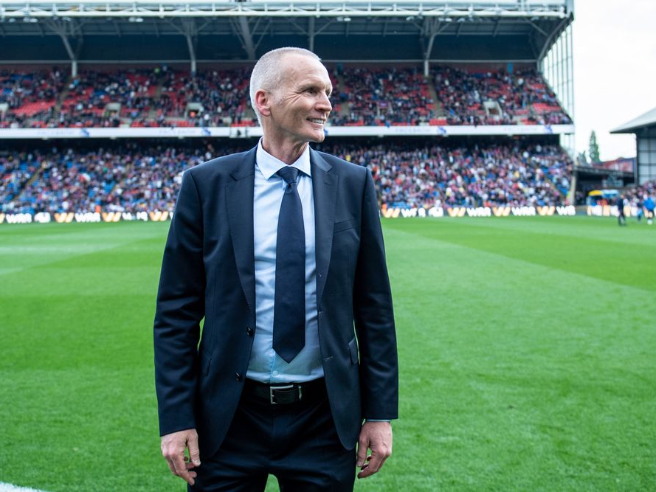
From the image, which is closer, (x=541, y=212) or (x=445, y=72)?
(x=541, y=212)

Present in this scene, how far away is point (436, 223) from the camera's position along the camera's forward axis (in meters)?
35.4

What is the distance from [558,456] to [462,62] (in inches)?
2215

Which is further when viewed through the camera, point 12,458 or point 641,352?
point 641,352

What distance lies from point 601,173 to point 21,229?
4444 cm

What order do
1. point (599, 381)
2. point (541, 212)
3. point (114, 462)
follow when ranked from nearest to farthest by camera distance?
point (114, 462), point (599, 381), point (541, 212)

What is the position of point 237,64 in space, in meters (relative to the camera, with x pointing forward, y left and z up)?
(55.04, 7.54, 15.19)

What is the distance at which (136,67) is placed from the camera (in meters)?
54.8

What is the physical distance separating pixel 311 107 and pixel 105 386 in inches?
184

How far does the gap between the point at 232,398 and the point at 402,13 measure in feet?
158

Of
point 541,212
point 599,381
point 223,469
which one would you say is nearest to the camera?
point 223,469

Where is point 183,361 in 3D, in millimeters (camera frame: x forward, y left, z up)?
(2366, 523, -416)

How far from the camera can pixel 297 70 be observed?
236 centimetres

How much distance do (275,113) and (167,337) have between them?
0.90 meters

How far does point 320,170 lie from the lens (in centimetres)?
249

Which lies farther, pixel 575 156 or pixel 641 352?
pixel 575 156

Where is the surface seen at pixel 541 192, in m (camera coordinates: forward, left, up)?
(48.75, -15.52, 3.91)

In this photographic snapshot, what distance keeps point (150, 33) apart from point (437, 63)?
79.4 ft

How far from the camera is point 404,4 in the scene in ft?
157

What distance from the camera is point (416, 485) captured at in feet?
13.5

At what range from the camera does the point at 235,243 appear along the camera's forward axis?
234 centimetres

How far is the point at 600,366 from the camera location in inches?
267

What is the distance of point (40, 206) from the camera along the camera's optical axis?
148 feet
